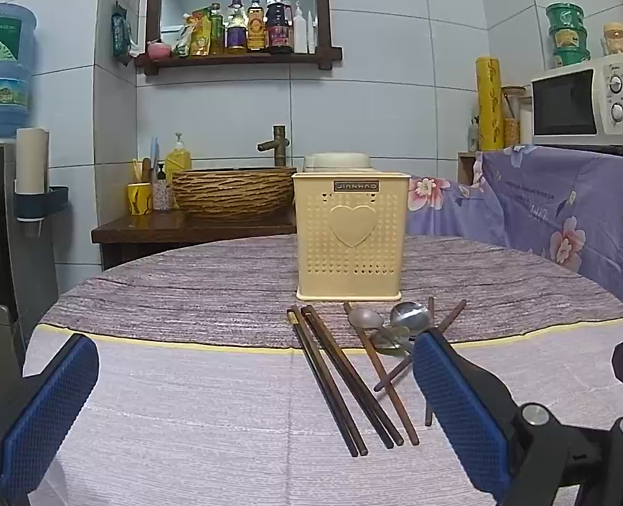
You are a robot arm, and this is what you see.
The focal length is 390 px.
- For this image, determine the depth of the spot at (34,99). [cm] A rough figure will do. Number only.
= 89
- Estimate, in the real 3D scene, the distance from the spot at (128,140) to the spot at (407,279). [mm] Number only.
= 1123
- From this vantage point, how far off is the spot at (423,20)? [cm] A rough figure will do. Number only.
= 137
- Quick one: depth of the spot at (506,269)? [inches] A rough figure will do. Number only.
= 23
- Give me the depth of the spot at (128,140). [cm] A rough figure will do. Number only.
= 124
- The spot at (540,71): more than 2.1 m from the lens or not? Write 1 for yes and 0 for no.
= 0
